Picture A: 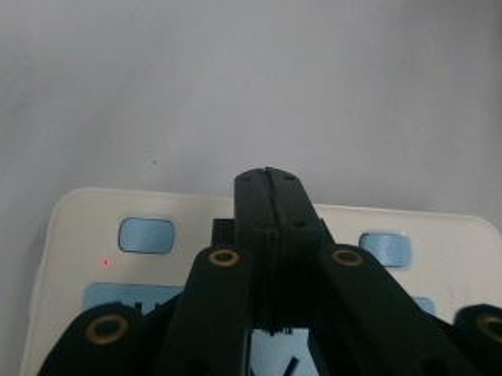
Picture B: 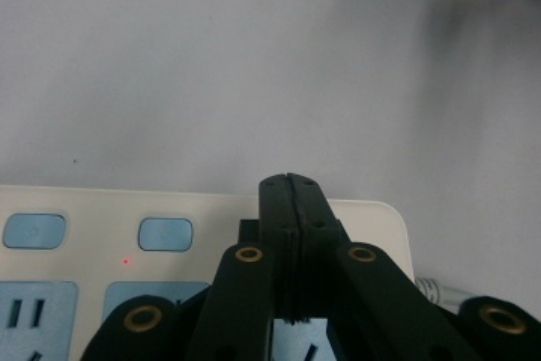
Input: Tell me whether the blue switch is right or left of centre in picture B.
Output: left
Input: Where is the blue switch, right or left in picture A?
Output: left
